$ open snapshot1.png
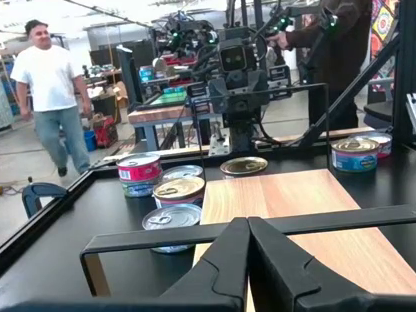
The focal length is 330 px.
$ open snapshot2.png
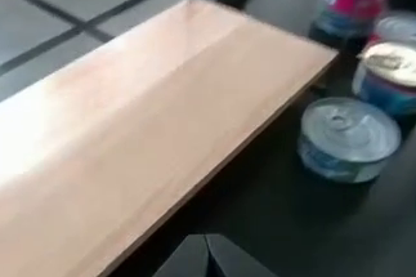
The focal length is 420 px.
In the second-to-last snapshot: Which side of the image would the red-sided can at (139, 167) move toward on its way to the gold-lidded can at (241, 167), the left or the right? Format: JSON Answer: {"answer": "right"}
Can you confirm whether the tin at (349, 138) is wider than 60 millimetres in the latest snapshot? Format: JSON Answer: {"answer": true}
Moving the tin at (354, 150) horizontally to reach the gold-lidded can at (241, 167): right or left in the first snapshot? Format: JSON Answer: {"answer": "left"}
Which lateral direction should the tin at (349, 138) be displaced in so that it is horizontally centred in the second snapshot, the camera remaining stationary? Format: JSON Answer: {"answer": "left"}
